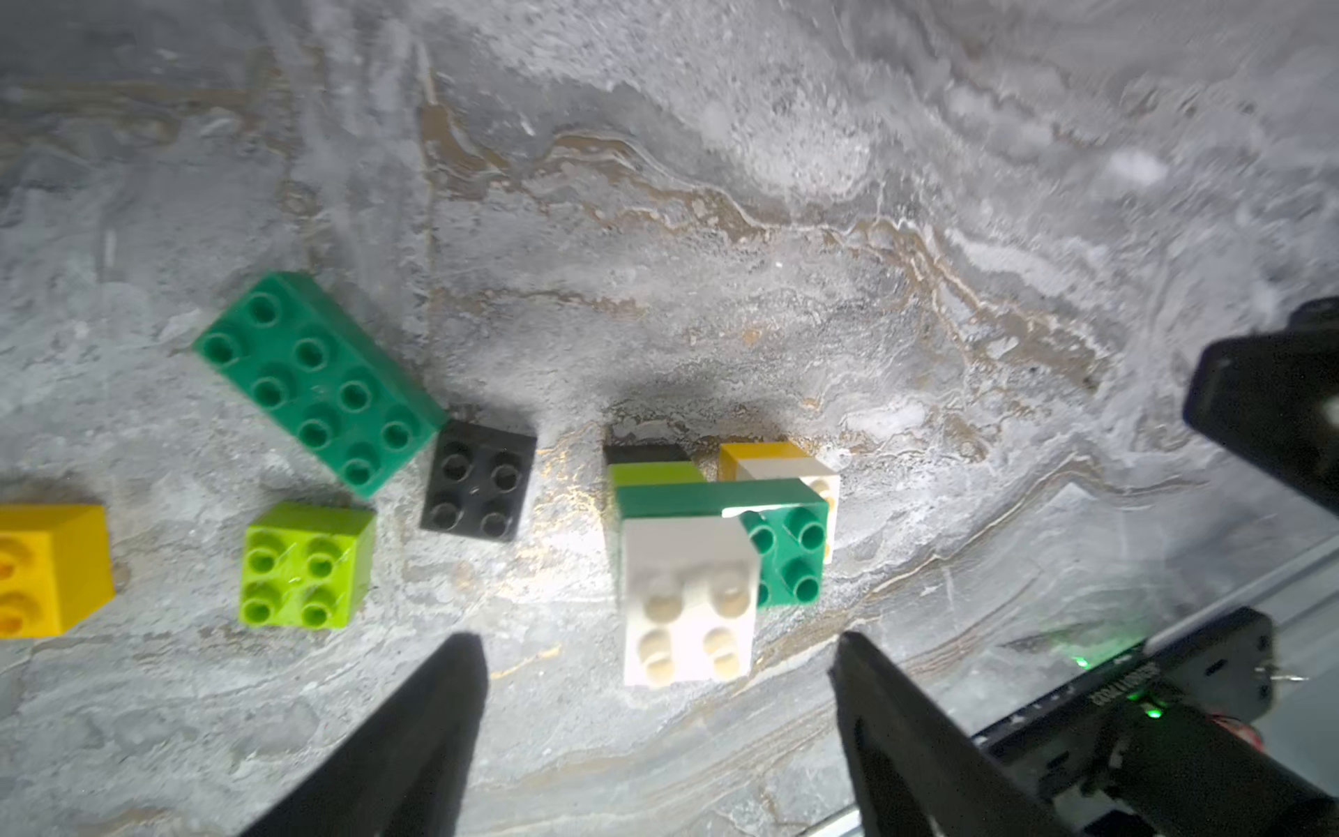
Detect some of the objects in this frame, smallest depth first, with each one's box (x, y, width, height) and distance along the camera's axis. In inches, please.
- white toy brick: [621, 517, 140, 171], 4.3 in
- green toy brick: [194, 273, 253, 226], 5.5 in
- green toy brick: [615, 478, 214, 130], 5.5 in
- green toy brick: [239, 502, 136, 127], 5.9 in
- black toy brick: [421, 421, 115, 120], 6.2 in
- white toy brick: [738, 457, 102, 107], 6.4 in
- yellow toy brick: [718, 442, 122, 122], 6.8 in
- black toy brick: [603, 443, 87, 24], 7.0 in

